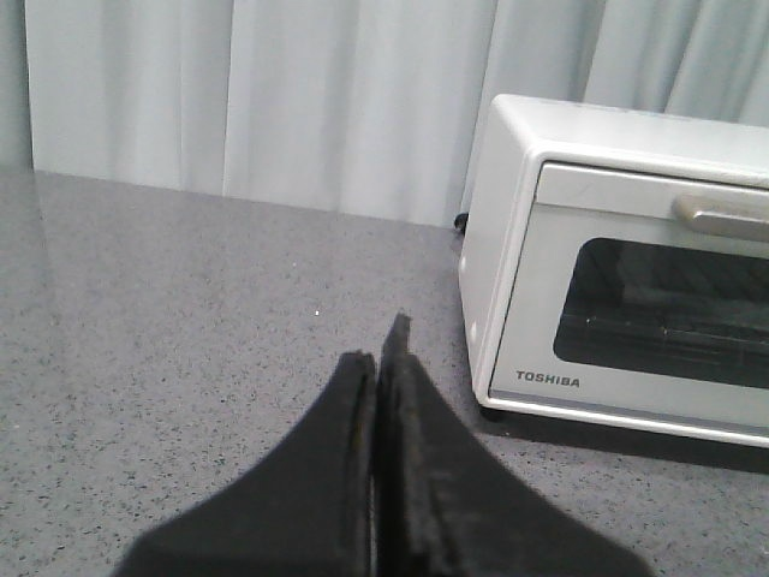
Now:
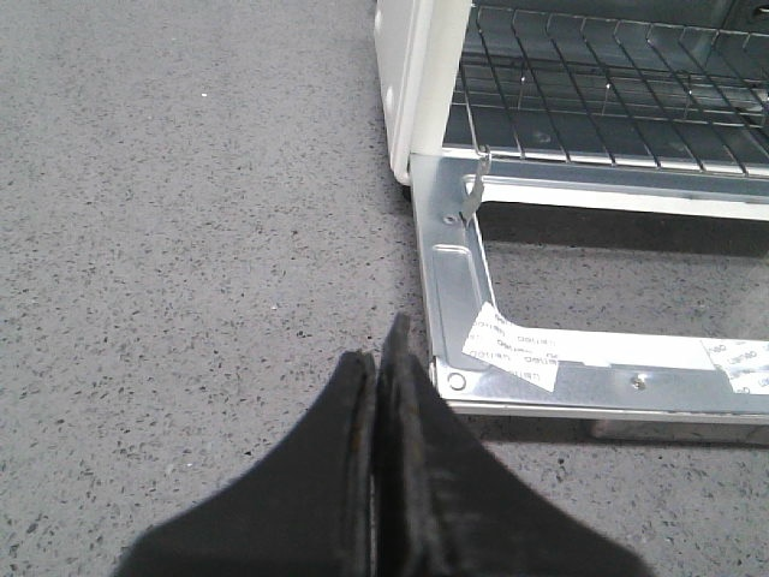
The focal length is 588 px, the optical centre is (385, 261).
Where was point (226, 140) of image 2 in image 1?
[333, 352]
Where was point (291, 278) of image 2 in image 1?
hidden
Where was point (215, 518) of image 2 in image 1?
on the gripper
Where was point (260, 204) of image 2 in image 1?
hidden
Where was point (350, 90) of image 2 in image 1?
[435, 314]
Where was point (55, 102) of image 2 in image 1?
[202, 313]
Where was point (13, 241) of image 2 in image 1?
[164, 430]
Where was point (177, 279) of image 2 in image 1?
hidden
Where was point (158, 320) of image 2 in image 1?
hidden
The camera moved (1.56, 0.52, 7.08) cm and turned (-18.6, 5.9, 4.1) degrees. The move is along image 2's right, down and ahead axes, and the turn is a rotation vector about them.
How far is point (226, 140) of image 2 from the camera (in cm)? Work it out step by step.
Match in image 1: (333, 352)
Lens distortion: small
With the camera's turn undone = (333, 352) rotated by (18.6, -5.9, -4.1) degrees = (270, 165)
Disparity in x = 270 - 226 = 44 px
Pixels from centre = 270 - 385 = -115 px
Depth = (focal length × move right - pixels from centre × move ahead) / disparity = (588 × 1.56 - (-115) × 7.08) / 44 = (917.28 - (-814.2)) / 44 = 1731.48 / 44 = 39.4 cm
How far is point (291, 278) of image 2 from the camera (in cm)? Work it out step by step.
Match in image 1: hidden, so can't triangulate
Estimated depth ≈ 30.6 cm
